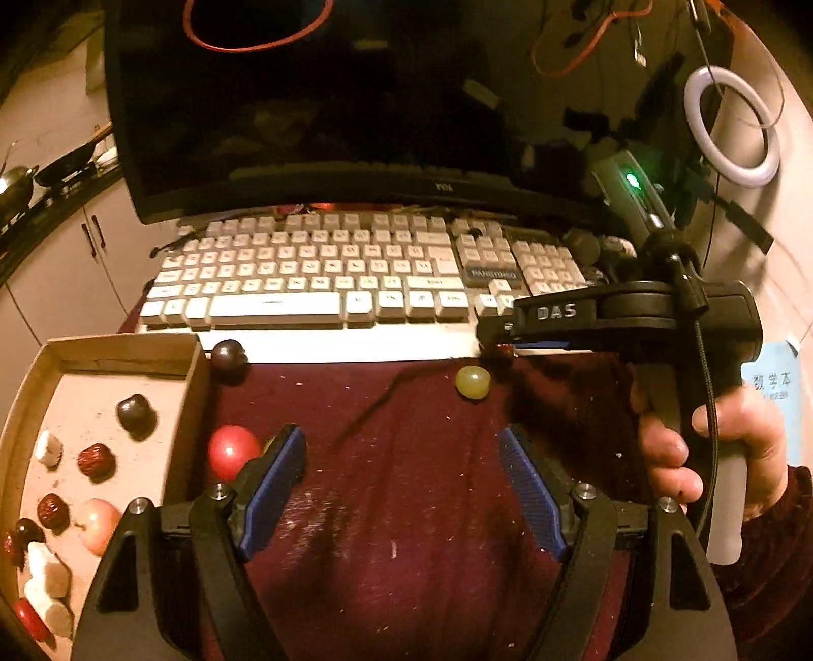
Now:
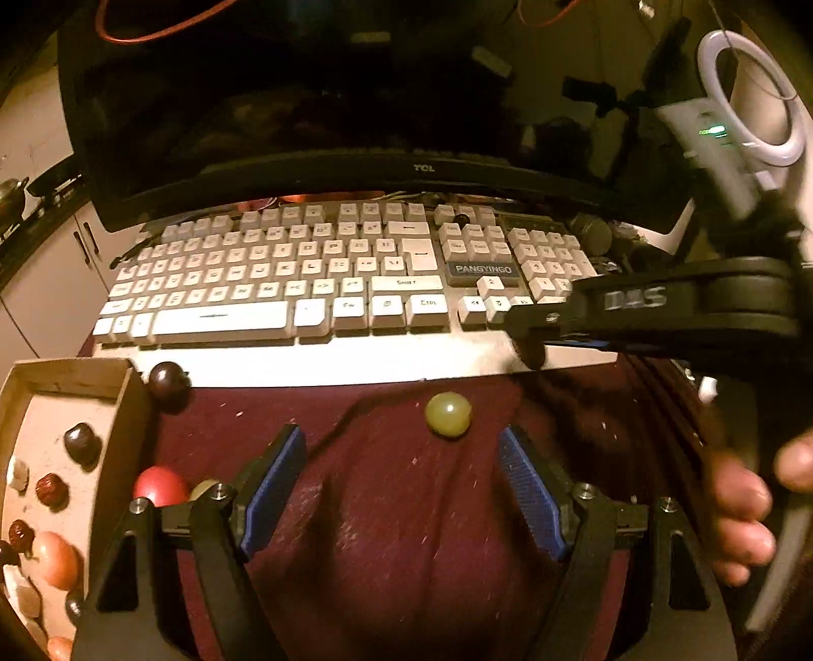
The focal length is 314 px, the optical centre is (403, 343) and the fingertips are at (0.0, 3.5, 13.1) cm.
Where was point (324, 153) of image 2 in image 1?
[348, 166]
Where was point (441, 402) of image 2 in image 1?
[467, 372]
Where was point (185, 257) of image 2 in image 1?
[235, 250]
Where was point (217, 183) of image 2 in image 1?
[248, 187]
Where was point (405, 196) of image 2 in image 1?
[421, 209]
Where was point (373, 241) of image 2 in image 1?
[405, 247]
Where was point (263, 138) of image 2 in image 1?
[285, 147]
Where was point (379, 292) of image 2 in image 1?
[414, 288]
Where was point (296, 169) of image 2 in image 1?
[325, 179]
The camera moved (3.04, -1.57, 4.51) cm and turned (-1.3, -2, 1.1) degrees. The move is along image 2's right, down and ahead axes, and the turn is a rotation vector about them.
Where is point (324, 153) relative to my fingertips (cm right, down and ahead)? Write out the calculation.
Match in image 1: (348, 166)
Lens distortion: too large to triangulate
Depth by eye ≈ 22.0 cm
Right of the camera ≈ -6.5 cm
Down from the camera ≈ -15.7 cm
From the fingertips = (right, down, depth) - fingertips = (-6.5, -15.7, 22.0) - (0.0, 3.5, 13.1) = (-6.5, -19.2, 8.9) cm
Between the fingers? no
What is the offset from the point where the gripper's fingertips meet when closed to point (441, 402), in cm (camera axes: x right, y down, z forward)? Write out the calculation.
Match in image 1: (467, 372)
Lens distortion: small
Without the rotation = (467, 372) rotated by (1.3, 2, -1.1) degrees = (479, 364)
Disparity in x = 479 - 441 = 38 px
Pixels from centre = 479 - 403 = 76 px
Depth = (focal length * move right - pixels from centre * move ahead) / disparity = (314 * 3.04 - 76 * 4.51) / 38 = (954.56 - 342.76) / 38 = 611.8 / 38 = 16.1 cm
Right of the camera = (x - centre x) * depth / focal length = (441 - 403) * 16.1 / 314 = 1.9 cm
Down from the camera = (y - centre y) * depth / focal length = (402 - 343) * 16.1 / 314 = 3.0 cm
From the fingertips = (right, down, depth) - fingertips = (1.9, 3.0, 16.1) - (0.0, 3.5, 13.1) = (1.9, -0.5, 3.0) cm
Between the fingers? no
